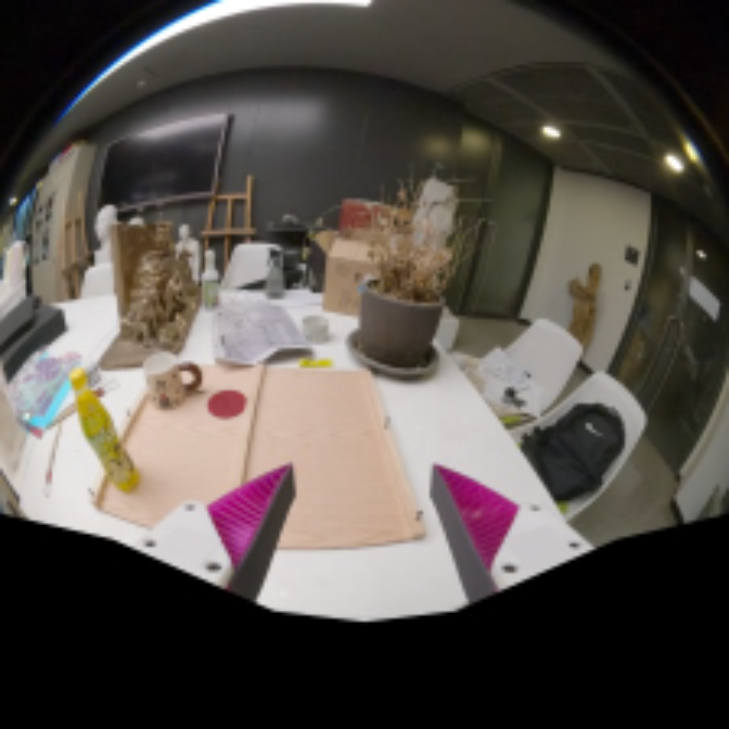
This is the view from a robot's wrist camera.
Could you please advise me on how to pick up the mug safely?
Grip it gently by its handle or around its body, and keep it upright in case there is liquid inside.
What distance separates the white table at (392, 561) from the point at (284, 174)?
272 centimetres.
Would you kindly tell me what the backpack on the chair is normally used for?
It is normally used for carrying personal belongings on one's back.
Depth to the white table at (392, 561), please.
34 centimetres.
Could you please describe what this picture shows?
A gripper with two pink-lined fingers faces a white table holding a wooden board, a mug, a yellow bottle, a sculpture and a potted dried plant, in a room with white chairs and a dark wall.
